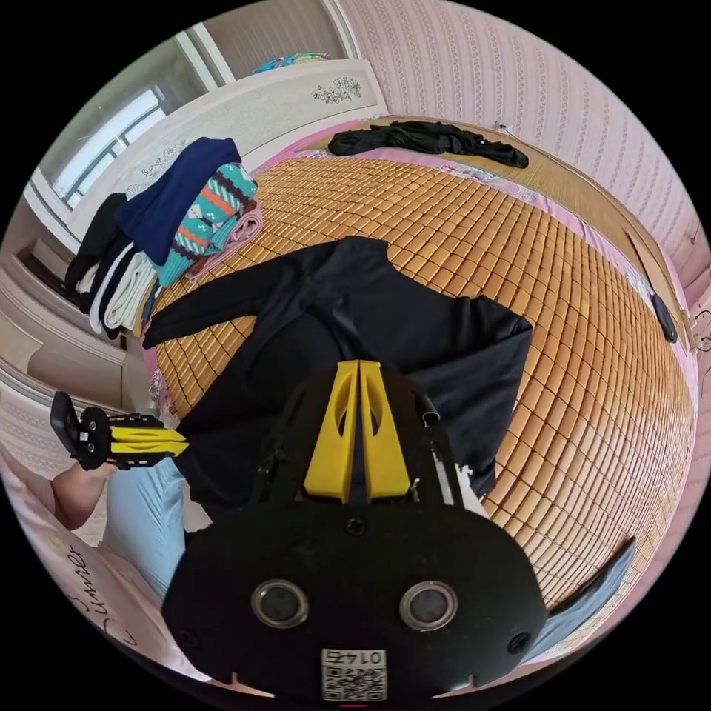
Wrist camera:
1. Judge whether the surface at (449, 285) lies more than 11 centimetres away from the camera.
Yep
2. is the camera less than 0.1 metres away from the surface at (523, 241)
Nope
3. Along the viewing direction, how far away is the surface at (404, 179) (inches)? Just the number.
15
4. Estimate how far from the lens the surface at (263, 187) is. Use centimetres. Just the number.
52
